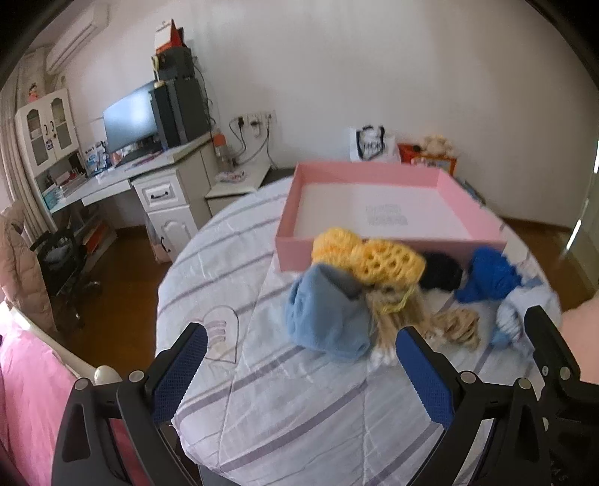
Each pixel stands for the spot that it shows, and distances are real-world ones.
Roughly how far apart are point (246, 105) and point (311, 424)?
5.437 ft

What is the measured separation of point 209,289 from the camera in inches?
12.90

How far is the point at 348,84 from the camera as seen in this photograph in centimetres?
115.7

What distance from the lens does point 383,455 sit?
0.546 feet

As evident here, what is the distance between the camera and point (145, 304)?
4.388 ft

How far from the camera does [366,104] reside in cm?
123.4

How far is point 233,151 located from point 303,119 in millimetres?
540

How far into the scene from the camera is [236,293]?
0.320m

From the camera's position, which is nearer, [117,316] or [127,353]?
[127,353]

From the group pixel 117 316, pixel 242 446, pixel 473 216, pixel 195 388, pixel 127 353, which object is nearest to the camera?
pixel 242 446

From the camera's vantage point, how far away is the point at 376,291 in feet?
0.868

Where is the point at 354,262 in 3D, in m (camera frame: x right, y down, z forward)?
(0.053, 0.000, 0.253)

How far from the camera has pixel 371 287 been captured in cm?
26.5

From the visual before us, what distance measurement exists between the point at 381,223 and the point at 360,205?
0.230 feet

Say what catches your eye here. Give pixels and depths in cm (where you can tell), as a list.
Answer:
- white cloth (524, 303)
- light blue cloth (322, 318): 22.1 cm
- matt pink cardboard tray (399, 209): 45.7 cm

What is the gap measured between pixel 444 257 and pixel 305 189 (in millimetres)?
341

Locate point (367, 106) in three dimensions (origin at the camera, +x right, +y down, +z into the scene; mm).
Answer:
(395, -994, 1244)

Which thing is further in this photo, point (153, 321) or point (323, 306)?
point (153, 321)
